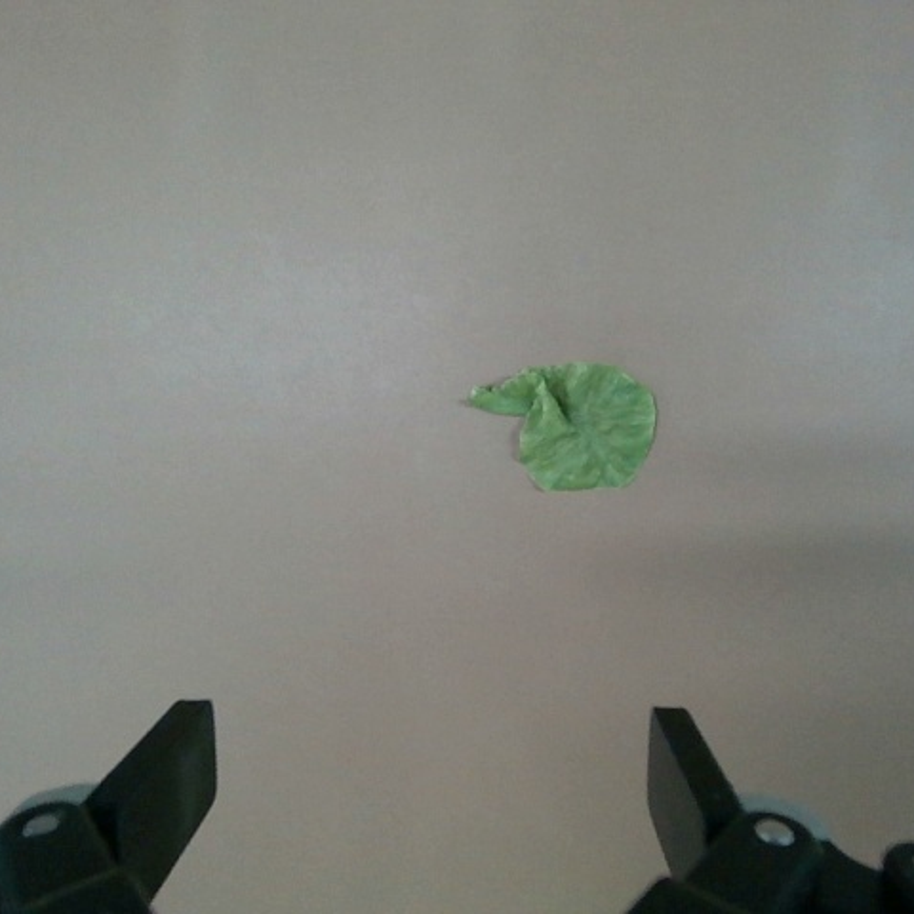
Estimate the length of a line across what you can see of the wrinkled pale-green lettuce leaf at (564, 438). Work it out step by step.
Physical size ≈ 10.2 cm
Edge pixels: (559, 365), (569, 490)
Size in pixels = √((569 - 559)² + (490 - 365)²) = 125 px
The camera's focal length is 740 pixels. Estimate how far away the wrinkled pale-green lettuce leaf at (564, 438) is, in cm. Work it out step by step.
Distance from the camera = focal length × physical size / size in pixels = 740 × 10.2 / 125 = 60.4 cm
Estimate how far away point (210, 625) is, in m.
0.64
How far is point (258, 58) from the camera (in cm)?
58.9
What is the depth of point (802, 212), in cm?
57.1
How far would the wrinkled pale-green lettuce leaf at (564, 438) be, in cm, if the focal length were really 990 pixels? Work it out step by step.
Distance from the camera = focal length × physical size / size in pixels = 990 × 10.2 / 125 = 80.8 cm
